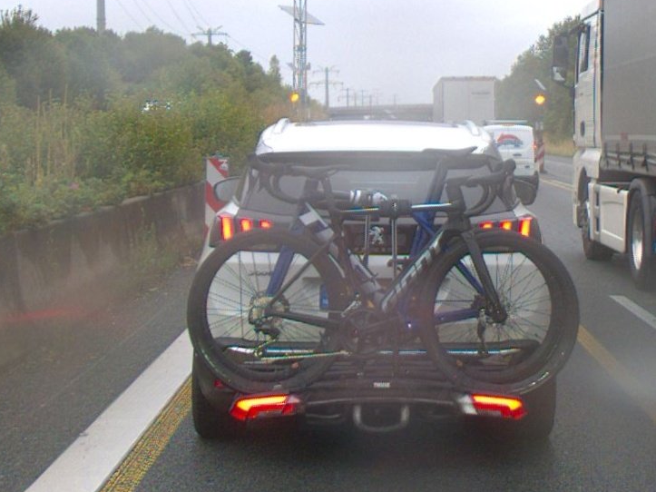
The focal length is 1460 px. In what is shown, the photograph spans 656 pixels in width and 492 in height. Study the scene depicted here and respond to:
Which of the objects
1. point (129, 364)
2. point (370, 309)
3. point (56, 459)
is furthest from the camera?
point (129, 364)

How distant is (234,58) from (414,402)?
478 inches

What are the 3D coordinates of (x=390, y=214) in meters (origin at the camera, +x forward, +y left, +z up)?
(6.14, -0.26, 0.13)

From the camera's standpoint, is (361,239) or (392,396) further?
(361,239)

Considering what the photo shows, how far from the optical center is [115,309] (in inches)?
501

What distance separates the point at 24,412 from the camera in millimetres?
8239

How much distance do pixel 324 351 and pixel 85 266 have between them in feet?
21.0

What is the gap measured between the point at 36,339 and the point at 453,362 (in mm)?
4721

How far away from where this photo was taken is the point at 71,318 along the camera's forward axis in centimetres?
1044

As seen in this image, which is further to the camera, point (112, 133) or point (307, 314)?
point (112, 133)

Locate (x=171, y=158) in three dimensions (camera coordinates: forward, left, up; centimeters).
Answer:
(1787, 190, 102)

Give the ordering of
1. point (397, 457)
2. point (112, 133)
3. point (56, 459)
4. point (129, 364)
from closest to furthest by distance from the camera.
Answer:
point (397, 457) < point (56, 459) < point (129, 364) < point (112, 133)

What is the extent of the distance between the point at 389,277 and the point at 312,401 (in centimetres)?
87

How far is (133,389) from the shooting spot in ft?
29.2

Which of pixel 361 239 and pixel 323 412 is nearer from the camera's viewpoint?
pixel 323 412

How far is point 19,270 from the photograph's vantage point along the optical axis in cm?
1028

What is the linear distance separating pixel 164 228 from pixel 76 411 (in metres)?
8.58

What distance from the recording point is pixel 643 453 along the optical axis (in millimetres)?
7057

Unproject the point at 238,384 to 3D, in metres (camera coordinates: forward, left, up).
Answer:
(6.12, 0.37, -0.54)

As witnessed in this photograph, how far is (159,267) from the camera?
1478cm

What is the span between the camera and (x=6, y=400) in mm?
8591

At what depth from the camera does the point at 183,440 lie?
7.32m

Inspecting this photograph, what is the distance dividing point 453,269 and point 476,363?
579mm
